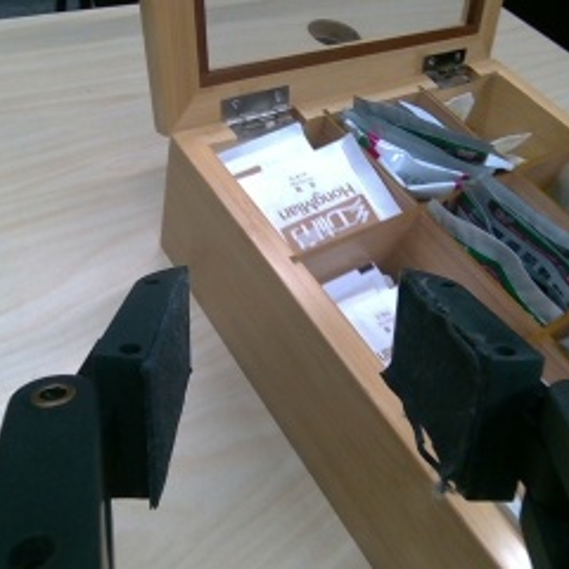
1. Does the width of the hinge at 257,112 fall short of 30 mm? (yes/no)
Yes
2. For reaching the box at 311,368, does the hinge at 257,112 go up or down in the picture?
Down
